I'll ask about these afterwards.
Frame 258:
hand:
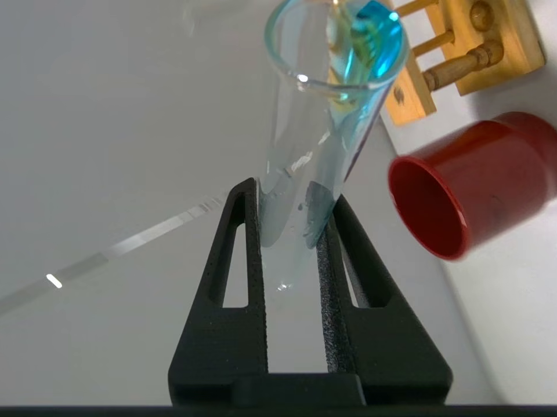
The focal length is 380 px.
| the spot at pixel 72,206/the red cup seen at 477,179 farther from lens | the spot at pixel 72,206 |
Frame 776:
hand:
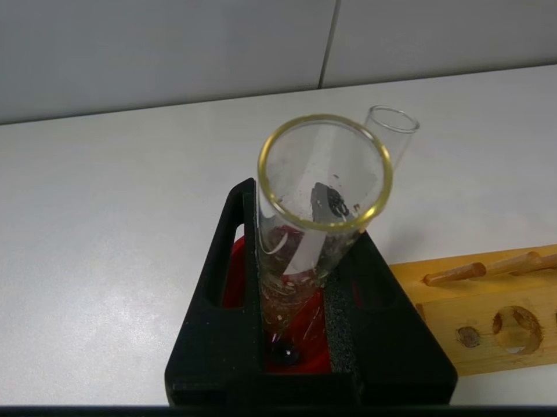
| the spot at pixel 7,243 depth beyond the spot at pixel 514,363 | 97 millimetres |
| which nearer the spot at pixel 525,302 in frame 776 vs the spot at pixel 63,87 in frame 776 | the spot at pixel 525,302 in frame 776 |
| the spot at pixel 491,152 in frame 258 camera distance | 245 millimetres |
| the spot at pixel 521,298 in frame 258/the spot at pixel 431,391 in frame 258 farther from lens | the spot at pixel 521,298 in frame 258 |
